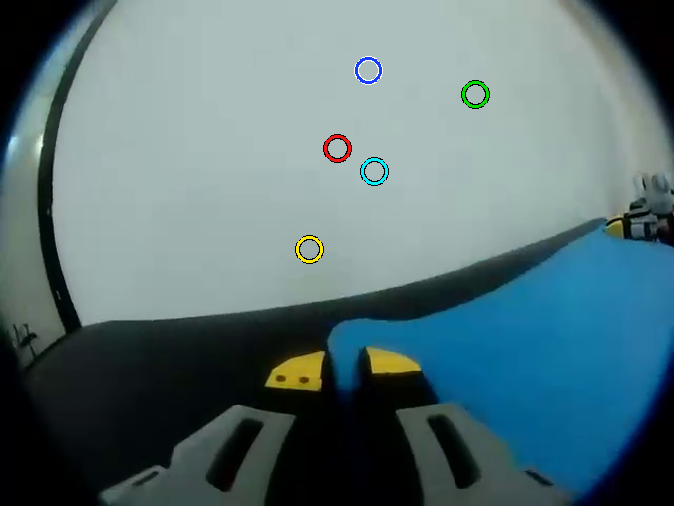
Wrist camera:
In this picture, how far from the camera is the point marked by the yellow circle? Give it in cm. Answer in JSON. {"value_cm": 22.4}
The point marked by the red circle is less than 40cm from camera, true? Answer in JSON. {"value": true}
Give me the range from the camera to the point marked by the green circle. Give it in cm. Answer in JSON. {"value_cm": 19.5}
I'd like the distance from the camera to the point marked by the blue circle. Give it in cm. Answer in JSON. {"value_cm": 18.3}
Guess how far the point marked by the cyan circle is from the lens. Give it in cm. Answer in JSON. {"value_cm": 21.2}
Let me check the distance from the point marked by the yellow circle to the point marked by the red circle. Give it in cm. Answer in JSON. {"value_cm": 10.6}
